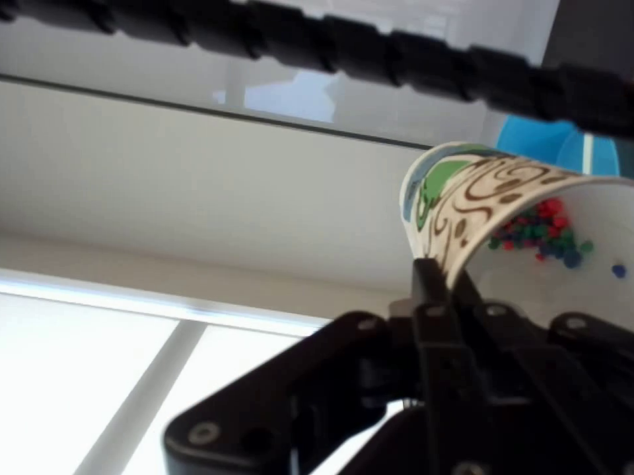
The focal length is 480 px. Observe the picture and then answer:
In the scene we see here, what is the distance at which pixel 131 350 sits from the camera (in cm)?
157.3

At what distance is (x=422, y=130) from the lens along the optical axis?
1.763m

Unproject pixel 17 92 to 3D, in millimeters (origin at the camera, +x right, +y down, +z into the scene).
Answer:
(-1100, -537, 1866)

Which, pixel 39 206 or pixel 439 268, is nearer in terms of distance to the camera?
pixel 439 268

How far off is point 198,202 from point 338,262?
2.009 ft

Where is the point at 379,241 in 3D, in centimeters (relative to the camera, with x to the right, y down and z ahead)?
(25.4, 1.5, 194.7)

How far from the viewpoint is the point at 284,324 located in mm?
1775

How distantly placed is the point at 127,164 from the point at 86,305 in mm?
562

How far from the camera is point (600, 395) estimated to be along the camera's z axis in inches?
3.32

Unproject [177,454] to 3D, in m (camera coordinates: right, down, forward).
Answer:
(-0.023, 0.035, 0.081)

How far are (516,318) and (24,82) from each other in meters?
2.134

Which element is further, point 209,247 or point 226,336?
point 209,247

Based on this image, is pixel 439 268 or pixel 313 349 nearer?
pixel 313 349

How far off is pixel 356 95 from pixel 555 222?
5.325 ft

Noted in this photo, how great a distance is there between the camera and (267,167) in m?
1.874

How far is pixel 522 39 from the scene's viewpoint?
163.1cm

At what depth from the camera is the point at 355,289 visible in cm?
204.6

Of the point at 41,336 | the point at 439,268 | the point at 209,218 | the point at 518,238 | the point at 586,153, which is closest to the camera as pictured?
the point at 439,268

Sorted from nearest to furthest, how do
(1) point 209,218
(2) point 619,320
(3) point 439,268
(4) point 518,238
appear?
(3) point 439,268 → (2) point 619,320 → (4) point 518,238 → (1) point 209,218

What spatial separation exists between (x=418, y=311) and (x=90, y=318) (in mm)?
1754

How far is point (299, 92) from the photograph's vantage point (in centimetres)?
176.6

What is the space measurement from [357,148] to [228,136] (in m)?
0.485

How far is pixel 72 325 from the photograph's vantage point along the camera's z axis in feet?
5.351
